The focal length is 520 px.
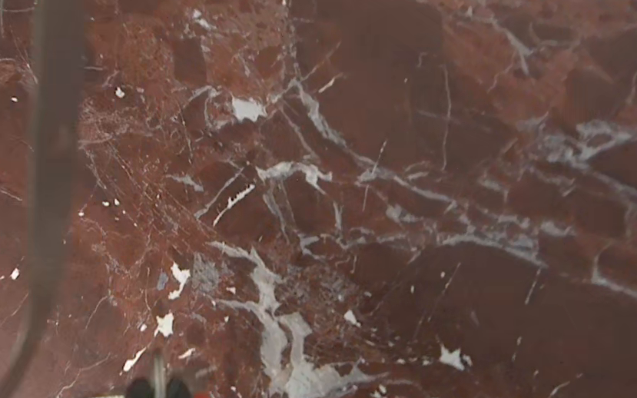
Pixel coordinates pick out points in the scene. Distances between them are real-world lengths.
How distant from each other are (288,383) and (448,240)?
0.375ft

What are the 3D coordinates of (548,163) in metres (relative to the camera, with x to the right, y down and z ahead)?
(0.124, -0.023, 0.355)

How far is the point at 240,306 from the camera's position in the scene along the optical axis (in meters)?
0.282

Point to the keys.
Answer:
[157, 371]

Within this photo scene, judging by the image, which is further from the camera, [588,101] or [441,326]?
[588,101]

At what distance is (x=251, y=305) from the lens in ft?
0.933

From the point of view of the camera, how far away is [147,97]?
0.298 m

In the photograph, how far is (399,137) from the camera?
0.335 m

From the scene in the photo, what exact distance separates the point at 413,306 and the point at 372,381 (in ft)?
0.138

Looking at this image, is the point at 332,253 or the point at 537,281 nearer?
the point at 332,253

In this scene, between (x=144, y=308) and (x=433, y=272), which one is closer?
(x=144, y=308)

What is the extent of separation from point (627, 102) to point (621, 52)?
3.4 cm

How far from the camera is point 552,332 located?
1.071 feet

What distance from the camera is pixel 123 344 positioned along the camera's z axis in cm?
26.0

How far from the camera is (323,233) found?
1.005ft

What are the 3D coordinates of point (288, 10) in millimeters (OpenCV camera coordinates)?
(-19, -115, 341)

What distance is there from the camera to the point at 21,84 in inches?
10.90

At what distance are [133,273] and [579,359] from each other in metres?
0.226
